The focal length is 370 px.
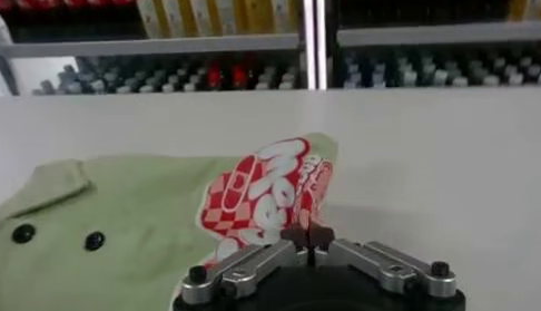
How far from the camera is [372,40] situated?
36.78 inches

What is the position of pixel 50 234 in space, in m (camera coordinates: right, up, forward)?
(-0.168, -0.061, 0.292)

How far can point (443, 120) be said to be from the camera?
387 mm

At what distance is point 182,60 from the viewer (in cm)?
132.6

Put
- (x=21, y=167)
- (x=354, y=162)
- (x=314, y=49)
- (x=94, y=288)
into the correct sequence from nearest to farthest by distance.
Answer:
(x=94, y=288) < (x=354, y=162) < (x=21, y=167) < (x=314, y=49)

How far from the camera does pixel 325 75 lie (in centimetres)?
91.3

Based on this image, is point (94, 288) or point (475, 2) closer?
point (94, 288)

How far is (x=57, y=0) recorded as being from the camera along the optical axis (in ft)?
3.43

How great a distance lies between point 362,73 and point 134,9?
2.266 feet

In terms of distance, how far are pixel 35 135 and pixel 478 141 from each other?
1.620 ft

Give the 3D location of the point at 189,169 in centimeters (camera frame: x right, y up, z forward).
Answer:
(-7.2, -1.3, 33.6)

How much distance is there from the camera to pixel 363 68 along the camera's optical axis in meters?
1.14

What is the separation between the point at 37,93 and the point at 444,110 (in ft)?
4.23

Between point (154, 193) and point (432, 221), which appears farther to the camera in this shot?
point (154, 193)

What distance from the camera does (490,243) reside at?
244 mm

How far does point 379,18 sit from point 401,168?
0.74 meters

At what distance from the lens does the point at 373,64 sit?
1146 mm

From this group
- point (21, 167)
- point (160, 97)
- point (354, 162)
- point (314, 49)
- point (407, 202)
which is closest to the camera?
point (407, 202)

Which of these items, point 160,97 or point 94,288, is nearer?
point 94,288

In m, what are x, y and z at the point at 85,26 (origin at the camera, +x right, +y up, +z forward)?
(-0.532, 0.373, 1.082)

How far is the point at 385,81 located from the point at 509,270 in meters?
0.92

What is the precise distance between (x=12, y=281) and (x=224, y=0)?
86.5 cm

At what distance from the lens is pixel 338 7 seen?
0.92 m
